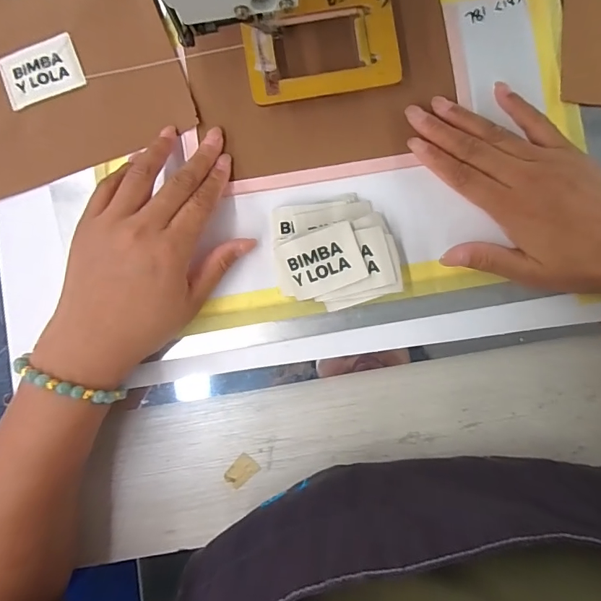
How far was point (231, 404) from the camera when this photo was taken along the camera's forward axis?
33.2cm

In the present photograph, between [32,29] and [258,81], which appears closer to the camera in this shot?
[258,81]

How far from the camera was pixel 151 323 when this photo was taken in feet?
0.888

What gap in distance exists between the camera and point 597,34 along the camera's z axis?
0.260 metres

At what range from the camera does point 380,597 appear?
195 mm

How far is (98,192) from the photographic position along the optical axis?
0.279 metres

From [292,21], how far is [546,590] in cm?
35.7

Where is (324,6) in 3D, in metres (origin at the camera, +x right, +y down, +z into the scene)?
(0.018, -0.207, 0.270)

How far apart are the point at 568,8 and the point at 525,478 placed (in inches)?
12.90

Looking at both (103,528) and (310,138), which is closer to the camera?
(310,138)

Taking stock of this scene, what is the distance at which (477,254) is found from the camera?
258mm

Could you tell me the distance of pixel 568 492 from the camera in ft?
0.705

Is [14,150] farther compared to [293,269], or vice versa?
[14,150]

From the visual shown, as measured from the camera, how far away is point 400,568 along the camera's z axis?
18.7cm

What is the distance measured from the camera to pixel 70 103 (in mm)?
318

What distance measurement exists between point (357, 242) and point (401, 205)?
1.96 inches

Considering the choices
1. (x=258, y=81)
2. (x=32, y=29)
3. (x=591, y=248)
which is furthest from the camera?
(x=32, y=29)

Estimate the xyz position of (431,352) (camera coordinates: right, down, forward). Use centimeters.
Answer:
(10.0, 3.8, 29.8)

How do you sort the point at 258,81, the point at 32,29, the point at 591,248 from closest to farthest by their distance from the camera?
the point at 591,248 < the point at 258,81 < the point at 32,29

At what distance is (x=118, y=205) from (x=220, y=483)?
0.219 m

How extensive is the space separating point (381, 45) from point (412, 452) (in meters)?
0.299

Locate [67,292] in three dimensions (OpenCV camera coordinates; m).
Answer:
(-0.143, -0.007, 0.273)

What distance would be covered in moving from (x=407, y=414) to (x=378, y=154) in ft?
0.652
